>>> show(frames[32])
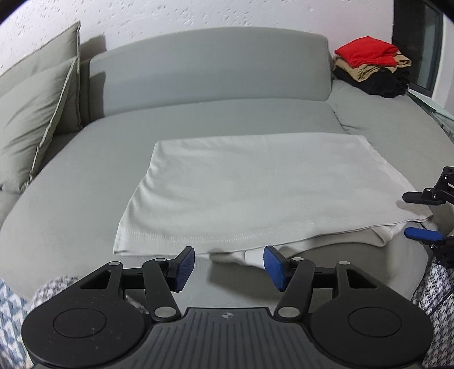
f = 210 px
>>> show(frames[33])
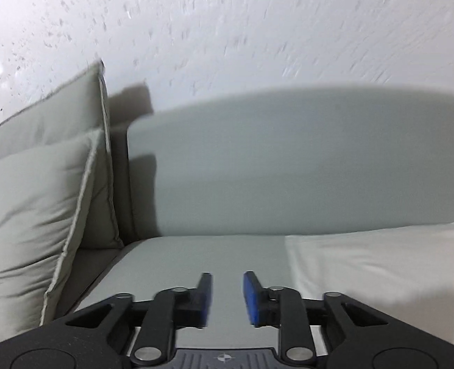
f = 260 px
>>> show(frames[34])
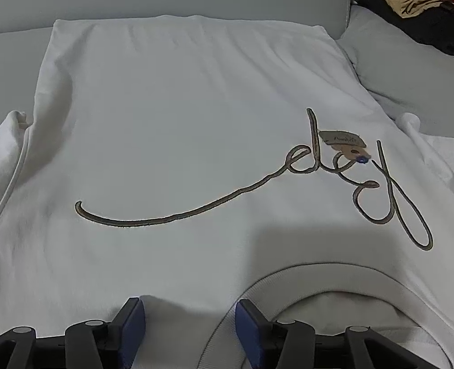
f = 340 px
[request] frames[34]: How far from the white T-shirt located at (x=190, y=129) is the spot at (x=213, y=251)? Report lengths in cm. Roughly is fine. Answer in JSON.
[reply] {"value_cm": 13}
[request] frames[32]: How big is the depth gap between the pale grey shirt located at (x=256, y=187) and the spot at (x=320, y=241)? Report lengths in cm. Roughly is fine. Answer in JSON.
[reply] {"value_cm": 8}
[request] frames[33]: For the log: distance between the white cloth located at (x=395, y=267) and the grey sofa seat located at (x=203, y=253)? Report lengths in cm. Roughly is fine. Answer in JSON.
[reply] {"value_cm": 36}
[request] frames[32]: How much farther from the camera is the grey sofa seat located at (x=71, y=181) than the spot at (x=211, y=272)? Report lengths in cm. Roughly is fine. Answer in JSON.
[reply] {"value_cm": 14}
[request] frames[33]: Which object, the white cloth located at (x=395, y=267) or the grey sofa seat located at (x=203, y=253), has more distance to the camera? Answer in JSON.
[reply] {"value": "grey sofa seat"}
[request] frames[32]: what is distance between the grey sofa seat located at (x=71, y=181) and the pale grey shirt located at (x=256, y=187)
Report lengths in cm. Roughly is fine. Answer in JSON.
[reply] {"value_cm": 34}
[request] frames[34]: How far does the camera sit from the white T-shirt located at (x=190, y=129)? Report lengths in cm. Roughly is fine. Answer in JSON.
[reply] {"value_cm": 29}
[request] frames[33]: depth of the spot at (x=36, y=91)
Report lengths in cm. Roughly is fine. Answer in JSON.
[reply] {"value_cm": 80}
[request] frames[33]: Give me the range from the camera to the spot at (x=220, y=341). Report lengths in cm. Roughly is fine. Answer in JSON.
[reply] {"value_cm": 31}
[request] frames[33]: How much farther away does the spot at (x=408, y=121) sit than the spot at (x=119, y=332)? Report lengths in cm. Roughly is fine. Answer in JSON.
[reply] {"value_cm": 31}
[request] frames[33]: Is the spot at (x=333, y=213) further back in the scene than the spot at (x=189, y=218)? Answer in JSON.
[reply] {"value": false}
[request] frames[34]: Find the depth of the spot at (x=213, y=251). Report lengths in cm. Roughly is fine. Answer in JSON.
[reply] {"value_cm": 20}
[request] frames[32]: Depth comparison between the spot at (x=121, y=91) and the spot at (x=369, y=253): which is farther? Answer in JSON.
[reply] {"value": "spot at (x=121, y=91)"}
